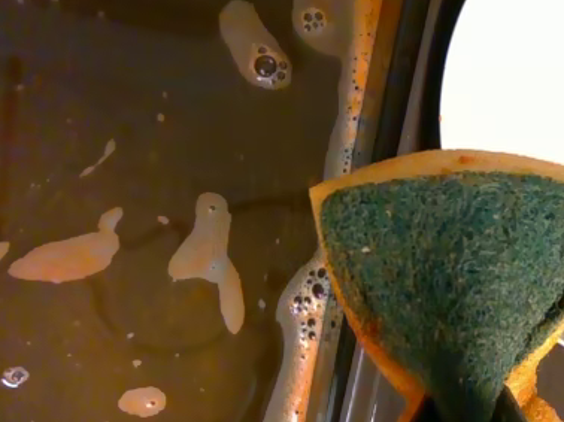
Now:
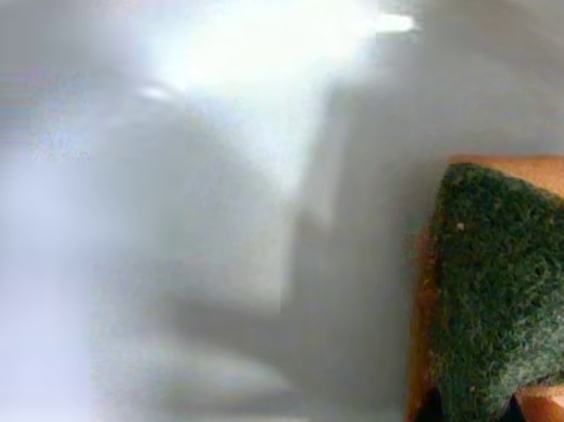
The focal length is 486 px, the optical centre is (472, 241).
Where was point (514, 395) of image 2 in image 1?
on the gripper
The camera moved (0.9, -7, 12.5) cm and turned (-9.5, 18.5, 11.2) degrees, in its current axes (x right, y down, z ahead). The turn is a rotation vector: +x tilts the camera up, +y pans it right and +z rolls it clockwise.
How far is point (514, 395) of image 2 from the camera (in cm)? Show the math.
Match in image 1: it moves with the camera, so can't triangulate
Depth by eye ~ 8.5 cm
